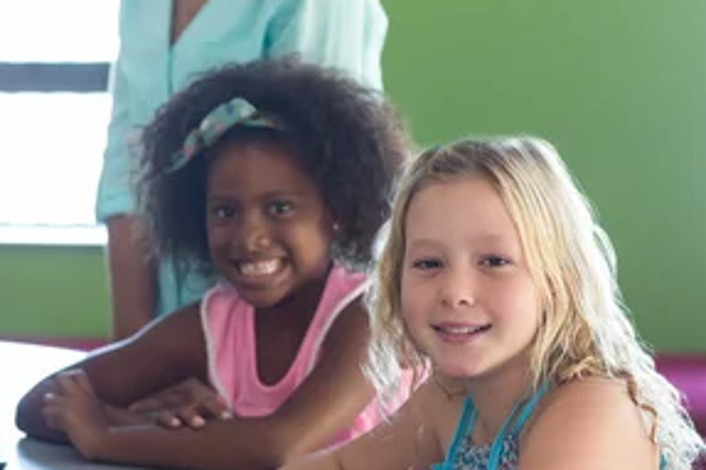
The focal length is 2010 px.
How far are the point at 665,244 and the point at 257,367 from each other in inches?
66.8

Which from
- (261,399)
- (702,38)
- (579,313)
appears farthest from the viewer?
(702,38)

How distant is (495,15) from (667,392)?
2142 millimetres

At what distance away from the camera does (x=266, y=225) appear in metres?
2.24

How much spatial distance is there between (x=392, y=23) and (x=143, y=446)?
193 centimetres

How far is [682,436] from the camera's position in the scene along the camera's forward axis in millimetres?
1748

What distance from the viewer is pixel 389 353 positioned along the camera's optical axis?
194 centimetres

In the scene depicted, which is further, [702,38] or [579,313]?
[702,38]

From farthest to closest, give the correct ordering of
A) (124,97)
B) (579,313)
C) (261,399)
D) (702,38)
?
(702,38)
(124,97)
(261,399)
(579,313)

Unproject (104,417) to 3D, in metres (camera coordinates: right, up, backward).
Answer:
(-0.26, -0.19, -2.12)

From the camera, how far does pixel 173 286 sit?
275cm

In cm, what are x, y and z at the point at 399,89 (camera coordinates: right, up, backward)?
(9, 28, -386)

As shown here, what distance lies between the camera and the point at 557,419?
164 cm

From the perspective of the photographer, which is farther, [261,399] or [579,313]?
[261,399]

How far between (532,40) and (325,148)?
1.63 m

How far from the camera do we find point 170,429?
2057 mm

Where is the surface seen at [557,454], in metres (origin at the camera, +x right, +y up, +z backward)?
(0.16, -0.17, -1.60)

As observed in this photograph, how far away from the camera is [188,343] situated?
2321mm

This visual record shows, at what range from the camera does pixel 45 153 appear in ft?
14.0

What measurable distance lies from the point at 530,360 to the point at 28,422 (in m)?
0.67

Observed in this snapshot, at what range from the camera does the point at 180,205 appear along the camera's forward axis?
2.39 meters

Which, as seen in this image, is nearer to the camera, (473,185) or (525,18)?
(473,185)

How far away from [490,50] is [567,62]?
0.48 feet
